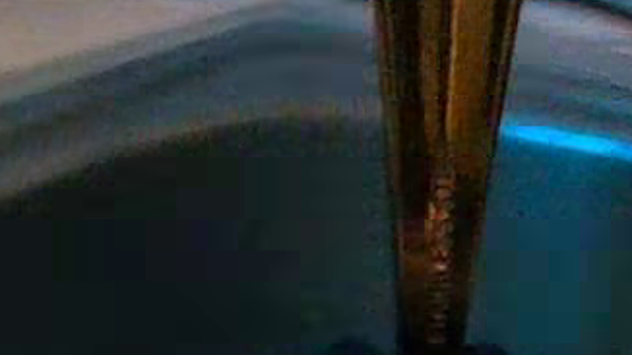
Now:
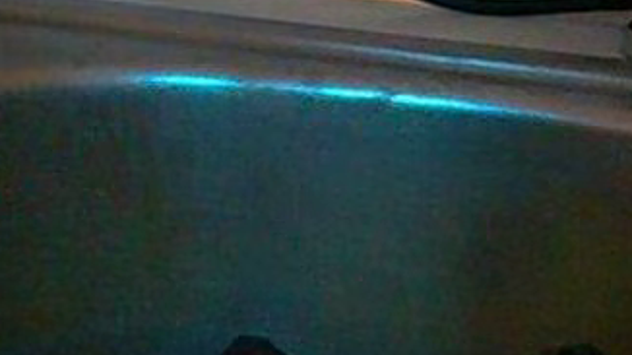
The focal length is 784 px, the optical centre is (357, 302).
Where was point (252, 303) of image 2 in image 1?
[517, 342]
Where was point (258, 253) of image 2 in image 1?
[533, 296]
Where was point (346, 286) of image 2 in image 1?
[615, 341]
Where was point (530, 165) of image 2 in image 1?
out of view
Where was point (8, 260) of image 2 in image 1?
[308, 268]
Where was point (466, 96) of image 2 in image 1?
out of view
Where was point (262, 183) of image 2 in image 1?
[551, 231]
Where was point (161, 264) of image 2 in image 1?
hidden
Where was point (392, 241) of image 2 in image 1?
out of view
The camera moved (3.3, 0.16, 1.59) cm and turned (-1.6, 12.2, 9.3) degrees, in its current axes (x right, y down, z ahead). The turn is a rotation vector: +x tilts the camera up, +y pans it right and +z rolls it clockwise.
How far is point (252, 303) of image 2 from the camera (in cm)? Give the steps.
In image 1: (517, 342)
Lens distortion: small
With the camera's turn undone = (517, 342) rotated by (1.6, -12.2, -9.3) degrees = (351, 307)
Disparity in x = 351 - 252 = 99 px
Pixels from centre = 351 - 357 = -6 px
Depth = (focal length * move right - pixels from centre * move ahead) / disparity = (784 * 3.3 - (-6) * 1.59) / 99 = (2587.2 - (-9.54)) / 99 = 2596.74 / 99 = 26.2 cm
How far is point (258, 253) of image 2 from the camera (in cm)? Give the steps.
In image 1: (533, 296)
Lens distortion: small
With the camera's turn undone = (533, 296) rotated by (1.6, -12.2, -9.3) degrees = (359, 260)
Disparity in x = 359 - 258 = 101 px
Pixels from centre = 359 - 357 = 2 px
Depth = (focal length * move right - pixels from centre * move ahead) / disparity = (784 * 3.3 - 2 * 1.59) / 101 = (2587.2 - 3.18) / 101 = 2584.02 / 101 = 25.6 cm
